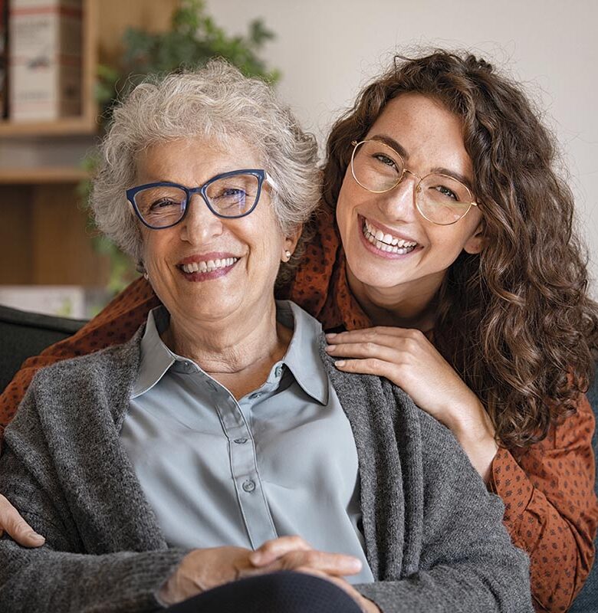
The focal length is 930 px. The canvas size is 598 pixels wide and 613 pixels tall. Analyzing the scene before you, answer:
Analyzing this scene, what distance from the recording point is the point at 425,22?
3.31m

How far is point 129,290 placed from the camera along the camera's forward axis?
6.62ft

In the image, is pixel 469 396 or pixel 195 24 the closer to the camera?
pixel 469 396

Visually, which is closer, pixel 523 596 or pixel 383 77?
pixel 523 596

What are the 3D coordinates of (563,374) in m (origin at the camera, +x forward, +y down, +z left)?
(1.80, 0.13, -0.51)

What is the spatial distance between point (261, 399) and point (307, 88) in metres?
2.12

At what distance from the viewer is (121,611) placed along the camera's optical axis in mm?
1256

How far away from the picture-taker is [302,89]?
3.52m

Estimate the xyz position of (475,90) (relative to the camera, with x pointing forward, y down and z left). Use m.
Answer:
(1.77, -0.41, -0.34)

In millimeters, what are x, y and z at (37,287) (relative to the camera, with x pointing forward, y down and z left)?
(3863, -78, 1083)

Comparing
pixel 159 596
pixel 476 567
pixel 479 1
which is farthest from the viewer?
pixel 479 1

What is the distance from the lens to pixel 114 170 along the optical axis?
5.60 feet

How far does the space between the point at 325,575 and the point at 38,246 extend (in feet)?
10.4

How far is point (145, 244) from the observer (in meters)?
1.68

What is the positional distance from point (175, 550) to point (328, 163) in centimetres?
100

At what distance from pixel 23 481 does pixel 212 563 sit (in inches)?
16.8

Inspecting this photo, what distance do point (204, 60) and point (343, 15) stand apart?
548 millimetres

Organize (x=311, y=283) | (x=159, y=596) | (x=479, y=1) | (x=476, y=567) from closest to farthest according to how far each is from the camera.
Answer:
(x=159, y=596)
(x=476, y=567)
(x=311, y=283)
(x=479, y=1)

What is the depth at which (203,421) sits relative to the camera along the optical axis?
1581 millimetres

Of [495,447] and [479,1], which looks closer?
[495,447]

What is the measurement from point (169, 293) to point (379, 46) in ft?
6.78

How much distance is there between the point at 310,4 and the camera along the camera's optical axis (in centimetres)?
353

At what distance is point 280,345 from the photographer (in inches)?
69.6
